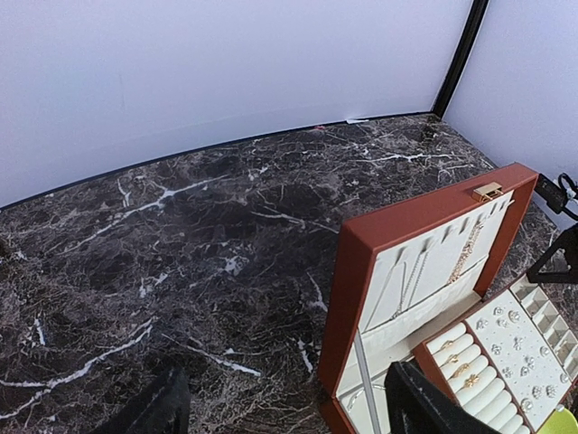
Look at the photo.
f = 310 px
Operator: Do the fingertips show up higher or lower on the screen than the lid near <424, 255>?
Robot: lower
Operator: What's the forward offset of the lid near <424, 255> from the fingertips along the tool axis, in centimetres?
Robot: 12.1 centimetres
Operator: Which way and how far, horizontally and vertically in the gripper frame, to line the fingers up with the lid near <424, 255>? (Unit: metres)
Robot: right 0.103 metres and down 0.024 metres
